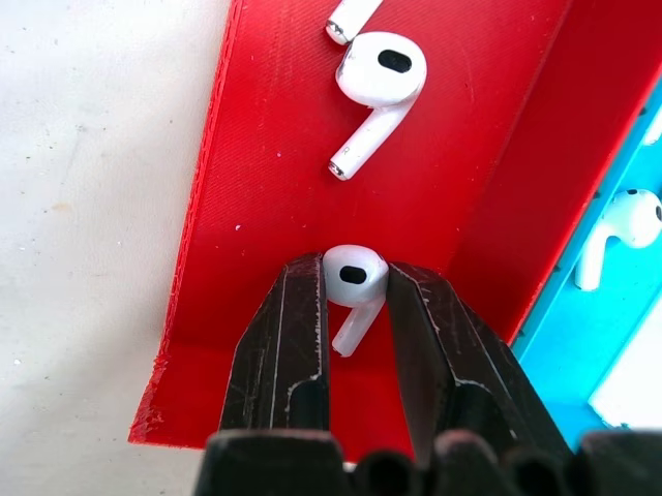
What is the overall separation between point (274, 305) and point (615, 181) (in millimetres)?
88

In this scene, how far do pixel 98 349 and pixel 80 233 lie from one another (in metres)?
0.031

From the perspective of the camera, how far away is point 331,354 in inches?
4.45

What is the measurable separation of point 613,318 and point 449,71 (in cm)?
9.1

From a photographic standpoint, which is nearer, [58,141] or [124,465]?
[58,141]

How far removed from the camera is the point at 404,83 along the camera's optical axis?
0.258 feet

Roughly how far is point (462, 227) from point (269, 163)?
0.172 ft

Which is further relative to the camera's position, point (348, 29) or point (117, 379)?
point (117, 379)

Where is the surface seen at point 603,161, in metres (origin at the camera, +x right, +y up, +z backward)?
(0.052, 0.016, -0.076)

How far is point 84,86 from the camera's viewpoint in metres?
0.079

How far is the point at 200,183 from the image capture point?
89mm

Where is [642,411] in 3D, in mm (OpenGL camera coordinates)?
(109, -56, -140)

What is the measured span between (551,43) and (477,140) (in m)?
0.026

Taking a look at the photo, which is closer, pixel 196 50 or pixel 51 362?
pixel 196 50

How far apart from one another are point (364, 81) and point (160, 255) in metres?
0.059

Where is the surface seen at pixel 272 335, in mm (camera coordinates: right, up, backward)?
(-8, -14, -65)

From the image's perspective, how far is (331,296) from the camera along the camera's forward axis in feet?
0.306

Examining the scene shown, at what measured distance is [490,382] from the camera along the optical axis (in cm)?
6.0

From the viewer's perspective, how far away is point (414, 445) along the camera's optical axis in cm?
7.4

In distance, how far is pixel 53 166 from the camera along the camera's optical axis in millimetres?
84

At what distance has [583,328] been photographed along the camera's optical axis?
12.2 centimetres
